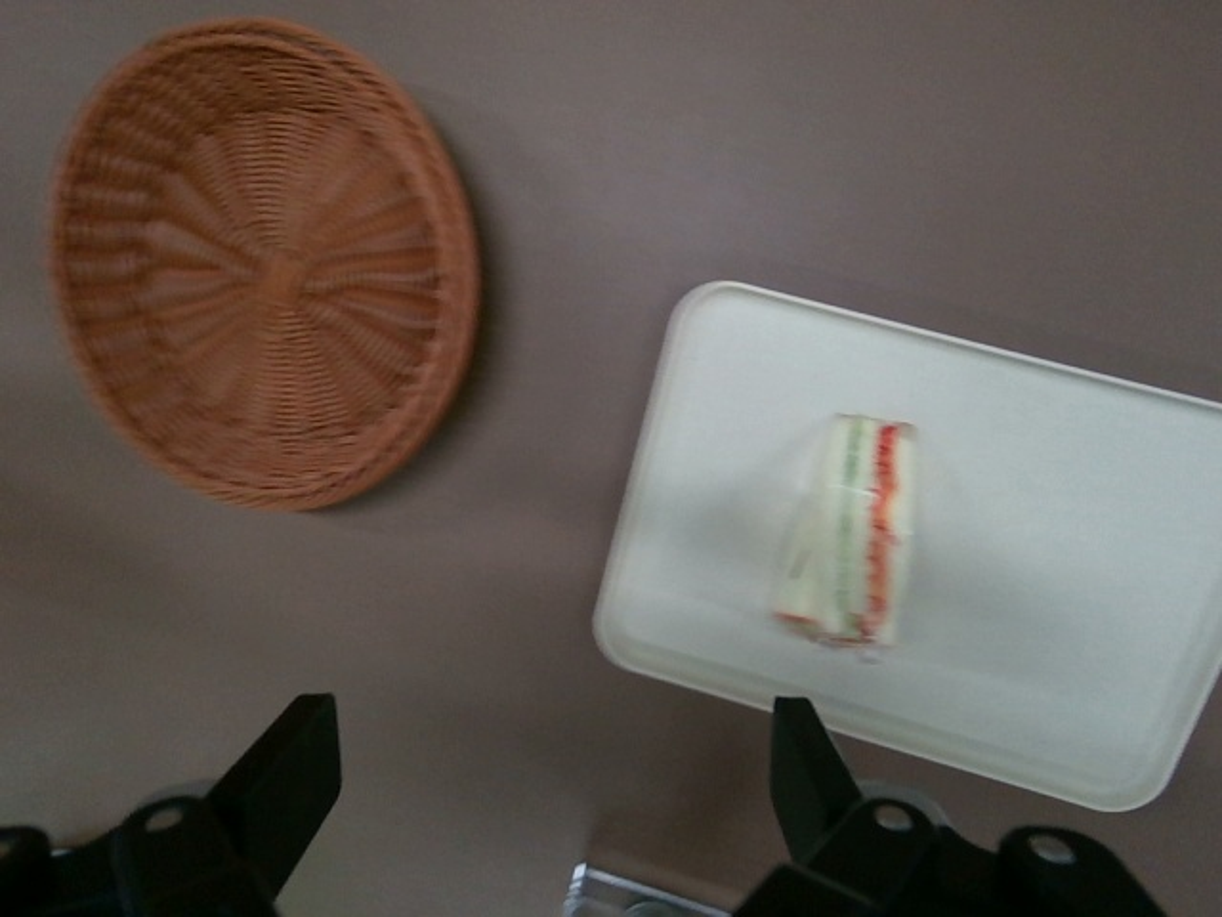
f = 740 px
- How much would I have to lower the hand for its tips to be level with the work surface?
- 33.5 cm
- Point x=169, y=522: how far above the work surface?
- 0.0 cm
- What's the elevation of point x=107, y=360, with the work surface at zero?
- 4.0 cm
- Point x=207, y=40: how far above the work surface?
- 6.0 cm
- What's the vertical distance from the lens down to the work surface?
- 48.3 cm
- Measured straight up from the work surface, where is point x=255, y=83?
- 3.2 cm
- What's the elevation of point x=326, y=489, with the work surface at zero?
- 5.1 cm
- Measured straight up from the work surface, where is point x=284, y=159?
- 1.5 cm
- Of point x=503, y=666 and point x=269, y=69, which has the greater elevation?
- Point x=269, y=69
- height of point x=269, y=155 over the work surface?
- 1.6 cm
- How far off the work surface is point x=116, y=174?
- 3.4 cm
